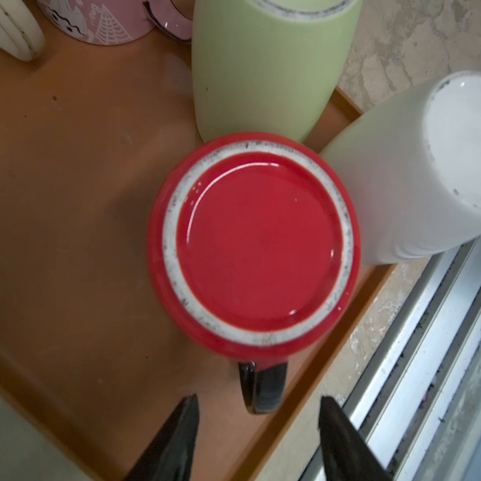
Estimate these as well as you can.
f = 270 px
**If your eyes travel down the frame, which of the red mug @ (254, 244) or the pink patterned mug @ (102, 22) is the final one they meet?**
the red mug

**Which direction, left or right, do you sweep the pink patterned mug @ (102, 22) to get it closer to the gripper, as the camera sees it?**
right

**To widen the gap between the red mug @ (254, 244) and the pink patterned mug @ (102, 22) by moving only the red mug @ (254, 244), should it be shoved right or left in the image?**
right

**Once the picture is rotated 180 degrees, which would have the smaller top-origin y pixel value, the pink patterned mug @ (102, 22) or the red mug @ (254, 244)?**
the red mug

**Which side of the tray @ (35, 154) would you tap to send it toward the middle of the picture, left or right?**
left

